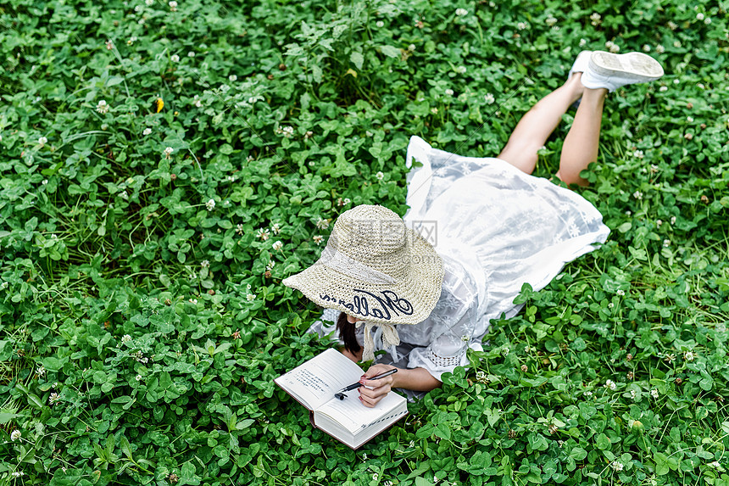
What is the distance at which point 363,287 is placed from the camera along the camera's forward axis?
256 centimetres

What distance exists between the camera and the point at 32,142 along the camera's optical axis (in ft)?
12.1

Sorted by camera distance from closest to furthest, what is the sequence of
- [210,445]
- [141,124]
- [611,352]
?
[210,445]
[611,352]
[141,124]

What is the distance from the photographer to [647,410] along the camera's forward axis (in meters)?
2.88

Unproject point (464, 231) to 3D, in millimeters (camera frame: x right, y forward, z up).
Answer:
(519, 3354, 61)

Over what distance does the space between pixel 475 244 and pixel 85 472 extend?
204 cm

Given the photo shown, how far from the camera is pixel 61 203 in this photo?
361cm

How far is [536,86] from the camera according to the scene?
443 centimetres

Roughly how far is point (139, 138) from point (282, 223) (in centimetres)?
104

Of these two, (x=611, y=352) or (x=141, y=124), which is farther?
(x=141, y=124)

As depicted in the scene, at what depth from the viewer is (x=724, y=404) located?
2926 mm

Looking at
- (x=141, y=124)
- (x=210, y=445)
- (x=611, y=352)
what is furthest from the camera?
(x=141, y=124)

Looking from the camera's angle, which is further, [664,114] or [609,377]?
[664,114]

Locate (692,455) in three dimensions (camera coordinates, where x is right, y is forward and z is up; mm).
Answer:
(1352, 2676, -874)

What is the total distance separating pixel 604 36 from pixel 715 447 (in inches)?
123

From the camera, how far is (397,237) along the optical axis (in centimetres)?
255

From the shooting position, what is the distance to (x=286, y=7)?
4.52 meters

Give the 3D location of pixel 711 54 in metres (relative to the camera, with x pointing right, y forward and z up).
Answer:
(2.49, 4.66, 1.35)

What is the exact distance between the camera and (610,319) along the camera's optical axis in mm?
3234

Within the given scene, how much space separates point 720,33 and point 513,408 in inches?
139

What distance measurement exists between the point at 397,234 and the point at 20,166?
2.29 m

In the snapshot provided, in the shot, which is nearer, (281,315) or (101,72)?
(281,315)

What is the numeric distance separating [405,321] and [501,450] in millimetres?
683
